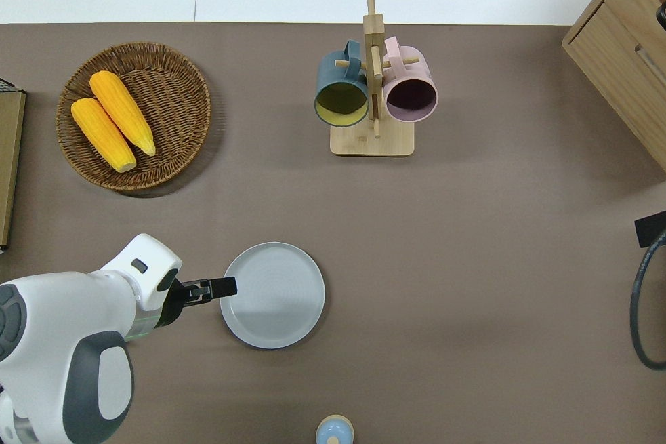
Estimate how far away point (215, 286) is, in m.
0.66
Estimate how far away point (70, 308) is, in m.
0.46
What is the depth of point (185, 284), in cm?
67.3
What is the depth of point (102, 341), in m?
0.47
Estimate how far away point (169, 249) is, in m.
0.58
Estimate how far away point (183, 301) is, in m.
0.64
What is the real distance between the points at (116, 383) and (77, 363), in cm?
4.6
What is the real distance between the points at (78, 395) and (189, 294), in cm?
21.3
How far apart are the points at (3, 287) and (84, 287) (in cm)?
6.5
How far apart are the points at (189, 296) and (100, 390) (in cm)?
19.7
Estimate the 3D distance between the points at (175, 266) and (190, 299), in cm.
9.8
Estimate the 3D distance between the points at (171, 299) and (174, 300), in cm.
0.6
